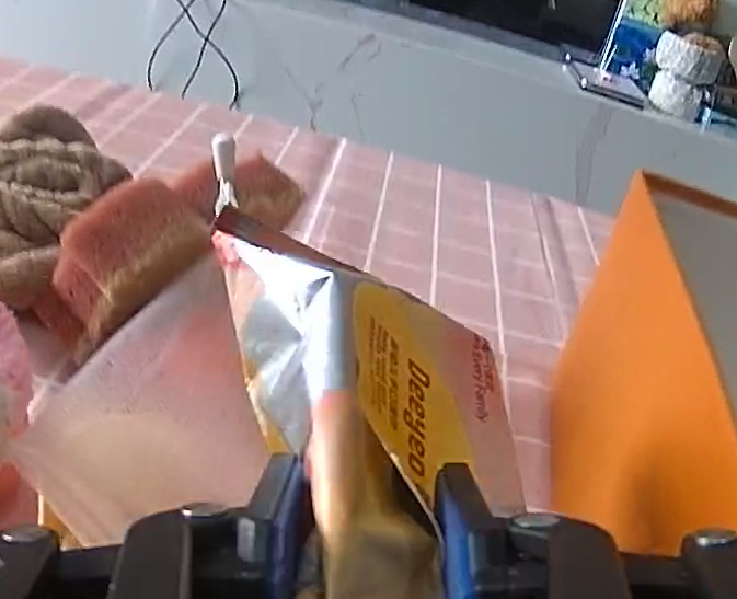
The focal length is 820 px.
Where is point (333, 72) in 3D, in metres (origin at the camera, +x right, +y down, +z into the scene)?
(-0.068, -0.439, 1.553)

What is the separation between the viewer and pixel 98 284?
0.921 ft

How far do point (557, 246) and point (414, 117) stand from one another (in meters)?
1.08

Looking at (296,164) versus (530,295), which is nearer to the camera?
(530,295)

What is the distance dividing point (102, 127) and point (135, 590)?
509 millimetres

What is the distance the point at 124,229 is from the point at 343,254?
19.5cm

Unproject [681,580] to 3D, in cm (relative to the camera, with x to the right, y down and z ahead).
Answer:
(3.9, 3.5, 9.3)

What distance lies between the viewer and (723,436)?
18.1 cm

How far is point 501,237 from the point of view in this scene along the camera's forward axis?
1.776 feet

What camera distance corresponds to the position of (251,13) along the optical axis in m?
1.51

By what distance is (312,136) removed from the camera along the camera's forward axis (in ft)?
2.03

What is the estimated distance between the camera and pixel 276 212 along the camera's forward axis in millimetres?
343

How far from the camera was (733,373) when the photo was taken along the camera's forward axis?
386 millimetres

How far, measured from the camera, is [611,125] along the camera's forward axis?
1.53 m

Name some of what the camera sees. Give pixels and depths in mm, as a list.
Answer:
- snack bag [387, 414]: 137 mm
- orange box [649, 381]: 248 mm

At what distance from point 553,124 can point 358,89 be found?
386mm

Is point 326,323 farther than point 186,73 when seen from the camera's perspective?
No

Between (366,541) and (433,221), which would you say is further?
(433,221)
